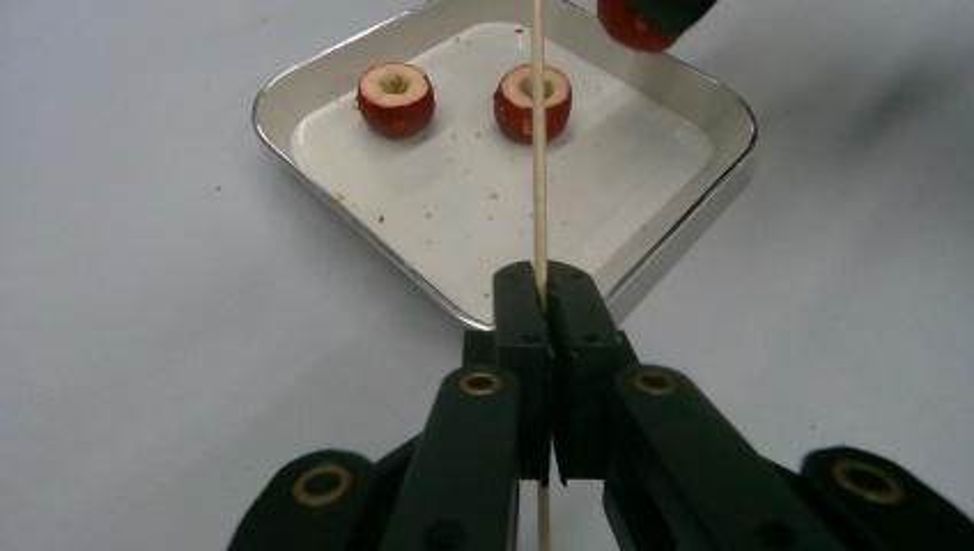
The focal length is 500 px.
To bring the metal tray at (651, 152) to the red cored fruit at (396, 104), is the motion to the right or to the left in the image? left
Hey, quick question: would the red cored fruit at (396, 104) be too wide for the gripper if the fingers open to 0.4 inches? (Y/N) Y
